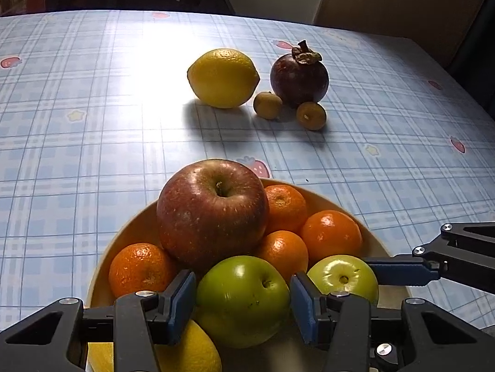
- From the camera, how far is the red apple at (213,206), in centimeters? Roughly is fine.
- About 17 cm.
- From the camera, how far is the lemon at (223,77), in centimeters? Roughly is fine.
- About 28 cm.
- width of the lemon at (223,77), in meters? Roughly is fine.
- My estimate is 0.06 m.
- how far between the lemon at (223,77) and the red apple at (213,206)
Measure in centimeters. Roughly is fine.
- They're about 16 cm apart.
